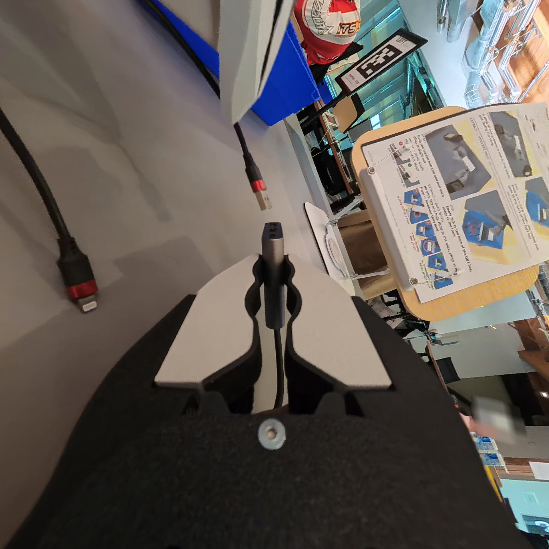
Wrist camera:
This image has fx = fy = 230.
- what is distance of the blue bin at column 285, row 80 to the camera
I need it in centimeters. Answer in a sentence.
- Looking through the camera, the blue bin at column 285, row 80 is about 34.8 cm away.
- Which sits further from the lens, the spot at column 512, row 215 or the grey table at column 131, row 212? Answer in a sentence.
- Of the grey table at column 131, row 212 and the spot at column 512, row 215, the one sitting further away is the spot at column 512, row 215.
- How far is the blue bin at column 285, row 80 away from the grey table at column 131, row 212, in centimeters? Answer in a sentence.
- The Euclidean distance from the blue bin at column 285, row 80 to the grey table at column 131, row 212 measures 34.3 cm.
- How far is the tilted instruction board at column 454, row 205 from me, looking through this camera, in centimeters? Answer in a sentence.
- From the viewpoint of this photo, the tilted instruction board at column 454, row 205 is 38.8 cm away.
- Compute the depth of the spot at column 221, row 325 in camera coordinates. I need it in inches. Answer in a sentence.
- Seen from the camera, the spot at column 221, row 325 lies at a depth of 3.2 in.
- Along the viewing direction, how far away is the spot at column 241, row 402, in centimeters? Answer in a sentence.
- Measured from the camera, the spot at column 241, row 402 is 16.4 cm away.
